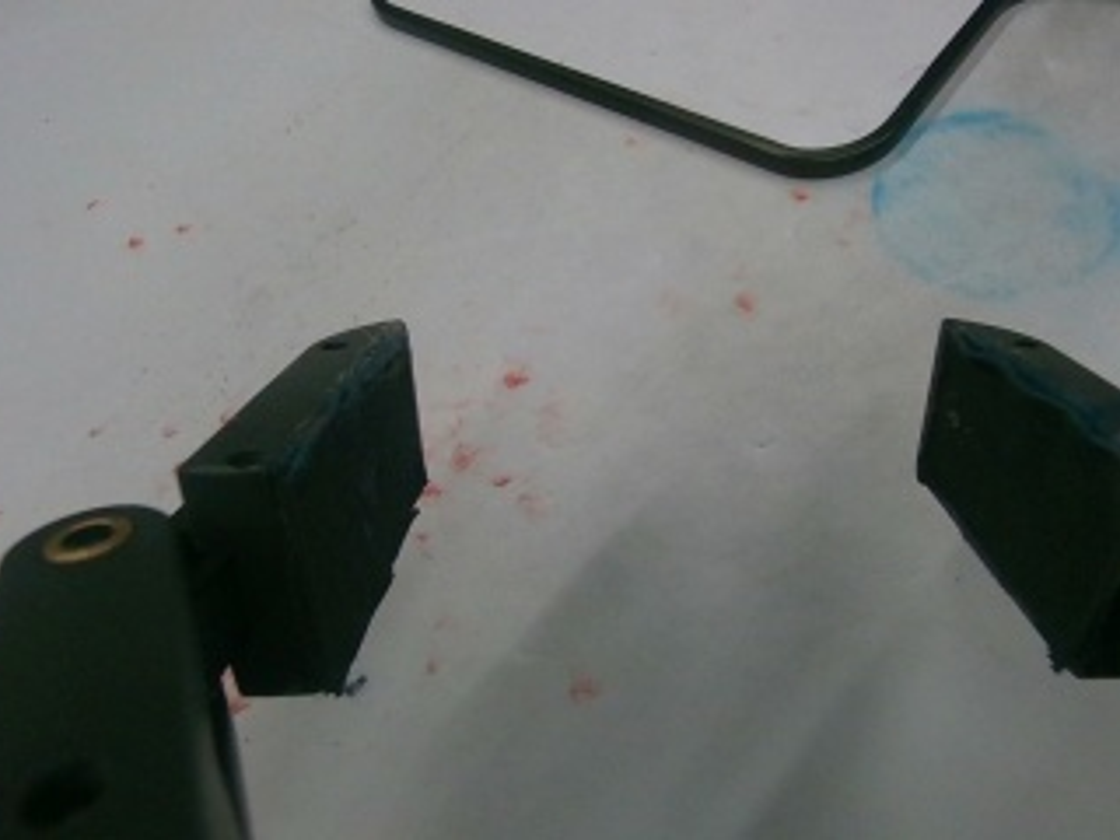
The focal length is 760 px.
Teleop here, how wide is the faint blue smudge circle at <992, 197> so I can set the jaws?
Just about 4.3 cm.
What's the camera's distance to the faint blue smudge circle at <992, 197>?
About 14.8 cm from the camera.
